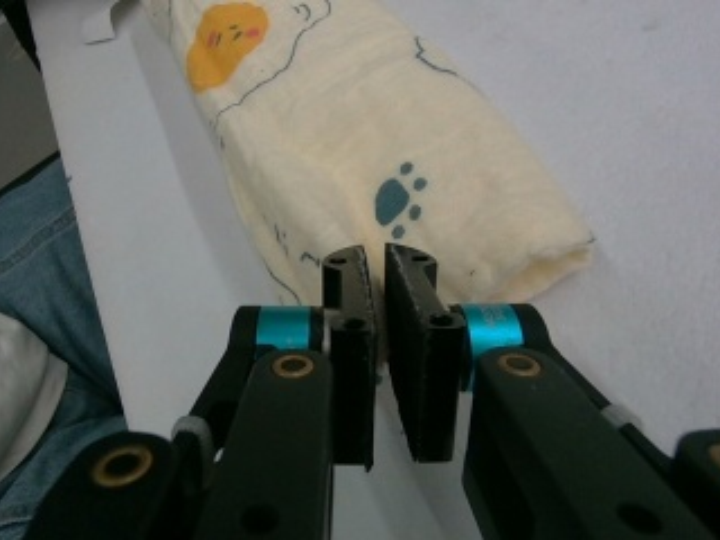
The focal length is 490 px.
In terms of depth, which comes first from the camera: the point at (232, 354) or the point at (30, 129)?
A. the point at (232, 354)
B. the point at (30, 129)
A. the point at (232, 354)

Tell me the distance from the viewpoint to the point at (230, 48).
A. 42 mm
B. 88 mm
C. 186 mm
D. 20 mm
C. 186 mm

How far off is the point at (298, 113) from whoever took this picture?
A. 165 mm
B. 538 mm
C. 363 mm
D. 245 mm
A. 165 mm

